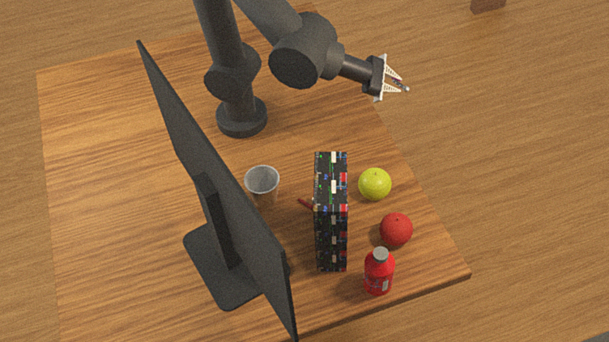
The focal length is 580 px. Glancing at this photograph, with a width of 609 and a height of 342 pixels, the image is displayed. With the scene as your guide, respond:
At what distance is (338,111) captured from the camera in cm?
152.1

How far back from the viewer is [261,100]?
4.961 feet

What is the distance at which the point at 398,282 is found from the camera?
1.21 metres

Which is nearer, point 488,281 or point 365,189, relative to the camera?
point 365,189

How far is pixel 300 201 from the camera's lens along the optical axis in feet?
4.40

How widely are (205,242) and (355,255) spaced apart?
0.33m

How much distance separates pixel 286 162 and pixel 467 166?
42.15 inches

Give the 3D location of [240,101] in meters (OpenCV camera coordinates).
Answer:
(-0.156, -0.168, 1.409)

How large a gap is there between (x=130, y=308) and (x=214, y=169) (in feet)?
1.42

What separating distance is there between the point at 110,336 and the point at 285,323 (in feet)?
1.25

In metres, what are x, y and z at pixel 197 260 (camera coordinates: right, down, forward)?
(-0.231, 0.194, 1.257)

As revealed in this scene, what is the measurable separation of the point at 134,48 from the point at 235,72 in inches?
21.07

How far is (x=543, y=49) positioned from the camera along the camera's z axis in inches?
103.93

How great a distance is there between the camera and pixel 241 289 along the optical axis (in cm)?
121.0

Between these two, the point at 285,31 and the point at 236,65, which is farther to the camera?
the point at 236,65

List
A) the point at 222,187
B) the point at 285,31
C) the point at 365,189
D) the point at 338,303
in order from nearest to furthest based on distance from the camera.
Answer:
the point at 222,187 → the point at 285,31 → the point at 338,303 → the point at 365,189

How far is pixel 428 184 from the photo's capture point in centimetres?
220.8

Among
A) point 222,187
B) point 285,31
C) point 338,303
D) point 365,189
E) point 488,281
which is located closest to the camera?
point 222,187

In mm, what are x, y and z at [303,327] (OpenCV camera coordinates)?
(-2, 313, 1163)

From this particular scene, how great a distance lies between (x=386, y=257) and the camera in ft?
3.64

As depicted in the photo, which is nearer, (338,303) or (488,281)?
(338,303)

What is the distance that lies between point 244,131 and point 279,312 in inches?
21.64

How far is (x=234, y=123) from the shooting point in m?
1.47
